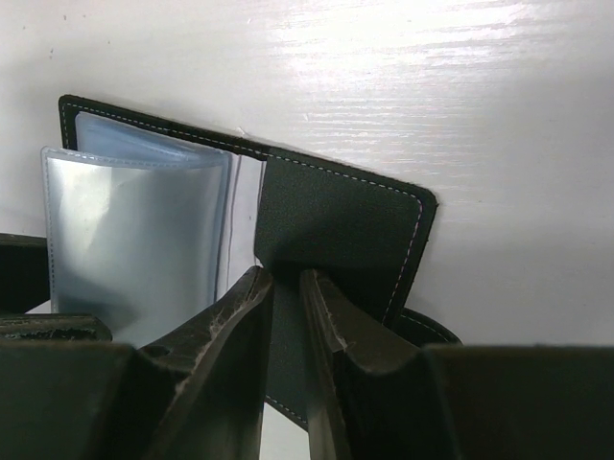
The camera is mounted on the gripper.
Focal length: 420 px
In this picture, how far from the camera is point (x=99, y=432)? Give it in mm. 30 millimetres.
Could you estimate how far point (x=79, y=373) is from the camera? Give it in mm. Its depth is about 32 millimetres.
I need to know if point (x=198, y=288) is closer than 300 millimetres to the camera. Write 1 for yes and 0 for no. 1
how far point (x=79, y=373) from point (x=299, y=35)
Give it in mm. Just about 119 millimetres.
